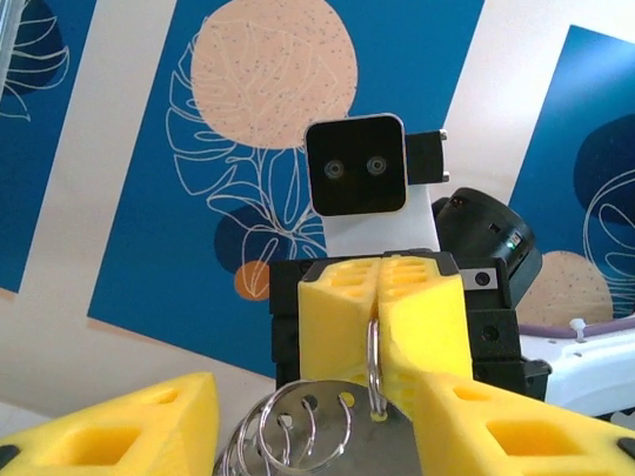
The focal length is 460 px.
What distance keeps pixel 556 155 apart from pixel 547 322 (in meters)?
0.243

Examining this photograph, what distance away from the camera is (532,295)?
68.0cm

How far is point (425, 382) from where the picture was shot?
0.286 ft

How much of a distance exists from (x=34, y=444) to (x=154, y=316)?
66.8 centimetres

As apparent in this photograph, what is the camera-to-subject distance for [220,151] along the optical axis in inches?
26.26

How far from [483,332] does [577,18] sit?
0.638 m

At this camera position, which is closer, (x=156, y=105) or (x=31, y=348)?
(x=156, y=105)

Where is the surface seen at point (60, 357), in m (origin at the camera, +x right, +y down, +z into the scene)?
(-0.395, 0.184, 0.705)

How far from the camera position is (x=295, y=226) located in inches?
26.62

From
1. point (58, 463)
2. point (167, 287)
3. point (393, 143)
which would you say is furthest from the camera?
point (167, 287)

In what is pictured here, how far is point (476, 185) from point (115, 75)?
54.7 cm

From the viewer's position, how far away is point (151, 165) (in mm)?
671

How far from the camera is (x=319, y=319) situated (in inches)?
5.25

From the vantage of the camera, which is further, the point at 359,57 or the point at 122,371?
the point at 122,371

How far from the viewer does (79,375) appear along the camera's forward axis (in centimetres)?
70.7

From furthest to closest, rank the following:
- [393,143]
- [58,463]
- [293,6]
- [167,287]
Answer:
[167,287]
[293,6]
[393,143]
[58,463]

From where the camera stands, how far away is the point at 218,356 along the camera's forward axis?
69.9 cm

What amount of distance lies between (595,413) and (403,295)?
29.2cm

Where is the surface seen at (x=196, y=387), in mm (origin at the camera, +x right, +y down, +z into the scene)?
(-22, 27, 83)

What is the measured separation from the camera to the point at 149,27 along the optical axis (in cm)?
65.0

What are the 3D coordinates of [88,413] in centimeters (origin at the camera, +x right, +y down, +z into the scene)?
(-3.7, 2.9, 7.5)

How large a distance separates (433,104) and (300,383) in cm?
59.6

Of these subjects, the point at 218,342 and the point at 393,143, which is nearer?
the point at 393,143
